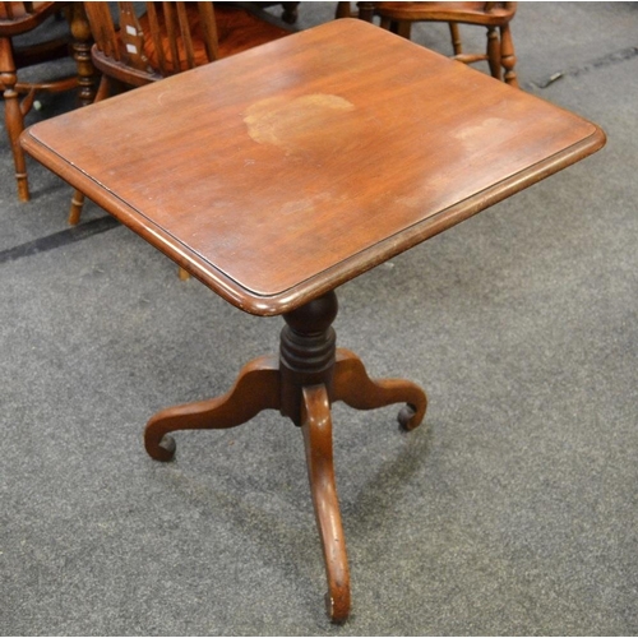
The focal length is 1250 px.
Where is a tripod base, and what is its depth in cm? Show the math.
Location: (308, 410)
Edge pixels: (285, 315), (346, 616)
Span in pixels = √((346 − 285)² + (616 − 315)²) = 307 px
Physical span ≈ 49.4 cm
Distance = focal length × physical span / span in pixels = 1250 × 49.4 / 307 = 201.1 cm
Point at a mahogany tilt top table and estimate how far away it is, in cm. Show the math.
Location: (308, 203)
Edge pixels: (149, 422), (461, 65)
Span in pixels = √((461 − 149)² + (422 − 65)²) = 474 px
Physical span ≈ 65.6 cm
Distance = focal length × physical span / span in pixels = 1250 × 65.6 / 474 = 173.0 cm
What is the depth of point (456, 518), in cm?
211.3
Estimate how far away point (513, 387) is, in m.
2.346
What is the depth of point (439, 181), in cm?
165.9
